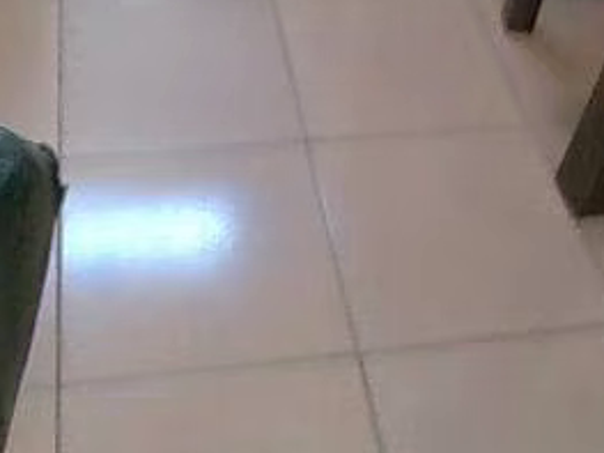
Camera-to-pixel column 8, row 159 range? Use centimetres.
8.8 centimetres.
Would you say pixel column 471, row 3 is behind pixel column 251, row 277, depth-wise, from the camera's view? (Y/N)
Y.
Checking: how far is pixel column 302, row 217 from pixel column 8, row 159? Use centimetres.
95.2 centimetres.
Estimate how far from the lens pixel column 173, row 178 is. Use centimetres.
105.8 centimetres.
